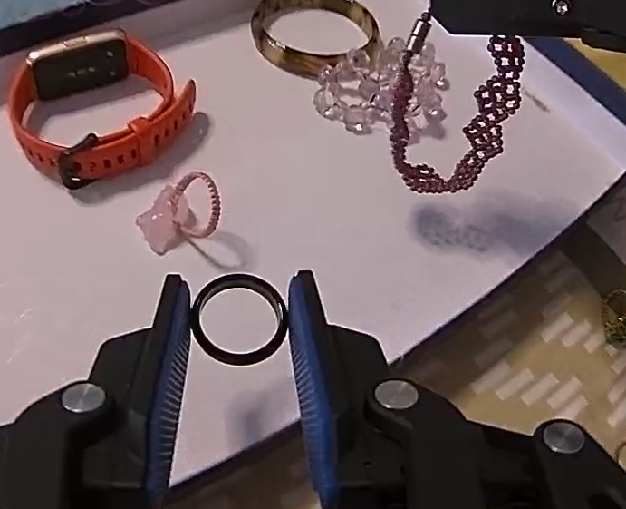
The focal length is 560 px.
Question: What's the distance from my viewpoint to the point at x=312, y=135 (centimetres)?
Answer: 21.8 centimetres

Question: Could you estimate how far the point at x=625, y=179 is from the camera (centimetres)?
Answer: 20.4 centimetres

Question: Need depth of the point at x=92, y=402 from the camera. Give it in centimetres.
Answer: 7.7 centimetres

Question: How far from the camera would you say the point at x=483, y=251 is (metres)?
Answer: 0.201 metres

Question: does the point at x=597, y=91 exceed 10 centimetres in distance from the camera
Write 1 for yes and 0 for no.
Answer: 1

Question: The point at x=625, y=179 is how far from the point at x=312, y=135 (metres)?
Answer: 0.133 metres

